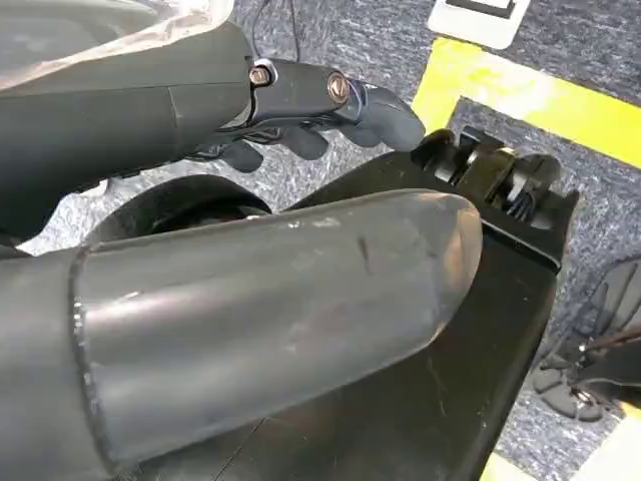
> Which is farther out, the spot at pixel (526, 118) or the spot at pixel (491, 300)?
spot at pixel (526, 118)
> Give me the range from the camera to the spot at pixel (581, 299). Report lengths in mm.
567
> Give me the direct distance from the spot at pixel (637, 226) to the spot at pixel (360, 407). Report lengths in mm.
578
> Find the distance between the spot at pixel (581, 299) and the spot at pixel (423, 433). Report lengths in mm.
563
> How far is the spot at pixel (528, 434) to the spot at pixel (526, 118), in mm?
450
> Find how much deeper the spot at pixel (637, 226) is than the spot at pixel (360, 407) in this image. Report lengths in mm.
428
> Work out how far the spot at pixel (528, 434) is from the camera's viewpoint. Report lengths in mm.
625
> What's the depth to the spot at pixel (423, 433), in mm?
103
